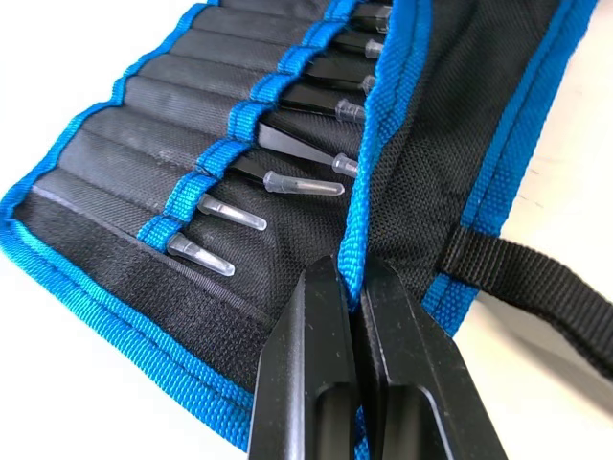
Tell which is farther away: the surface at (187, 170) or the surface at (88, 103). The surface at (88, 103)
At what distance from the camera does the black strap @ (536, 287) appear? 9.2 centimeters
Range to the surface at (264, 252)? 10.5 centimeters
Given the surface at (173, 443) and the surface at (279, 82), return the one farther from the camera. The surface at (279, 82)
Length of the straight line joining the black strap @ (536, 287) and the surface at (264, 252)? 7.0 centimeters
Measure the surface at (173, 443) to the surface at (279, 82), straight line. 11.4 centimeters
